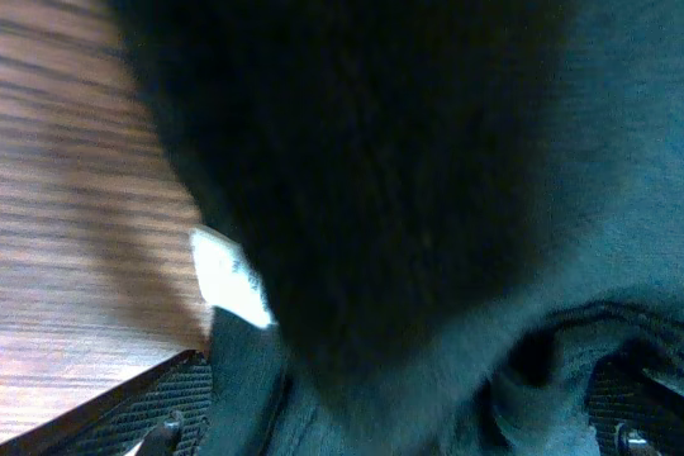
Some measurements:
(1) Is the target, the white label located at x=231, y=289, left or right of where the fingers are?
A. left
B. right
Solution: A
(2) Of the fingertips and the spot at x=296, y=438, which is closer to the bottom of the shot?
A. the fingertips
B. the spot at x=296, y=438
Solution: B
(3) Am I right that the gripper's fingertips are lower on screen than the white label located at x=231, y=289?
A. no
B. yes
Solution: B
